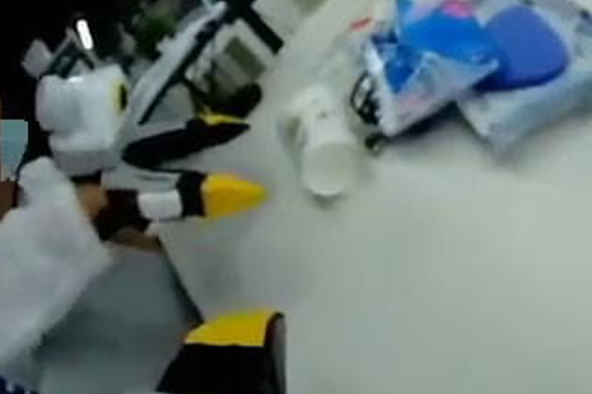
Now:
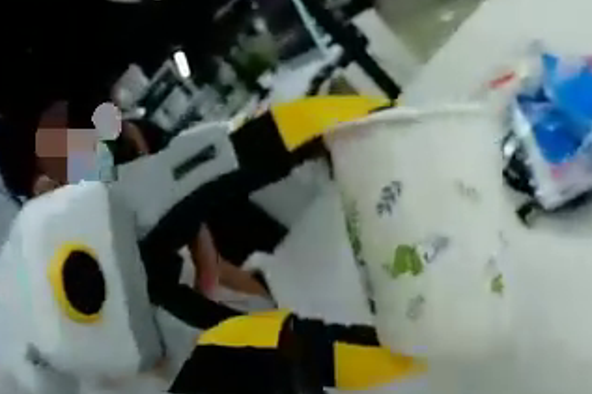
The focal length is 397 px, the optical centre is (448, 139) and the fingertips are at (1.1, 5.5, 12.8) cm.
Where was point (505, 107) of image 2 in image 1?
[361, 47]
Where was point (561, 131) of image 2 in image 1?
[405, 65]
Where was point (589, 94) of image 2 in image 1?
[436, 32]
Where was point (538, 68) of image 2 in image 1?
[392, 9]
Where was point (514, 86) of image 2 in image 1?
[370, 28]
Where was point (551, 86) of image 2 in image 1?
[401, 26]
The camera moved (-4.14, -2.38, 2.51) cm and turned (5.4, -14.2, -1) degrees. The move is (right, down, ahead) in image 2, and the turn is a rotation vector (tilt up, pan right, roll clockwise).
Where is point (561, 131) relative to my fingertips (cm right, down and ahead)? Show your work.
Match in image 1: (405, 65)
Lens distortion: small
Without the rotation = (405, 65) rotated by (-5.4, 14.2, 1) degrees = (505, 103)
Disparity in x = 505 − 561 = -56 px
Pixels from centre = 505 − 448 = 57 px
Depth = (focal length × move right − pixels from centre × move ahead) / disparity = (397 × (-4.14) − 57 × 2.51) / (-56) = (-1643.58 − 143.07) / (-56) = -1786.65 / (-56) = 31.9 cm
Right of the camera ≈ 9.3 cm
Down from the camera ≈ -0.7 cm
Offset = (right, down, depth) − fingertips = (9.3, -0.7, 31.9) − (1.1, 5.5, 12.8) = (8.2, -6.2, 19.1) cm
If I closed now, would that point be between the fingertips? no
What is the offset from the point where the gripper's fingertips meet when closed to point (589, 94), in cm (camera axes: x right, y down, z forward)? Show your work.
Match in image 1: (436, 32)
Lens distortion: too large to triangulate
Depth ≈ 30.5 cm
Right of the camera ≈ 11.3 cm
Down from the camera ≈ -3.7 cm
Offset = (right, down, depth) − fingertips = (11.3, -3.7, 30.5) − (1.1, 5.5, 12.8) = (10.2, -9.2, 17.7) cm
If I closed now, would that point be between the fingertips? no
